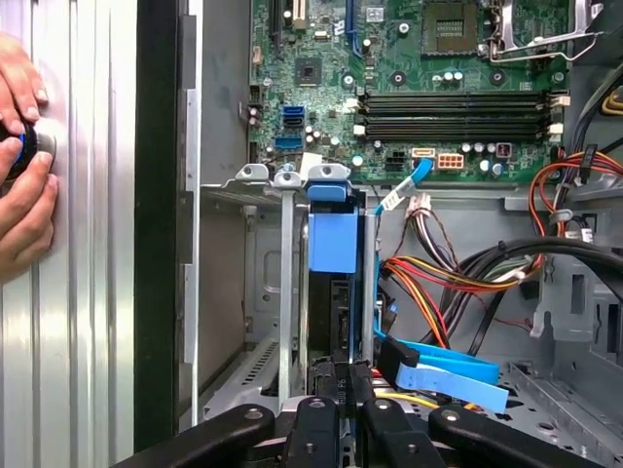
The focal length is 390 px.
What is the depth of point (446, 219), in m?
0.315
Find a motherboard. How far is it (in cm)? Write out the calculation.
Location: (375, 87)
Opposite edges: (250, 91), (564, 91)
Apparent size = 564 − 250 = 314 px
Physical size ≈ 24.0 cm
Depth = focal length × physical size ÷ apparent size = 390 × 24.0 ÷ 314 = 29.8 cm
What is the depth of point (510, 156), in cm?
29.5
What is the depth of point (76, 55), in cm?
36.1
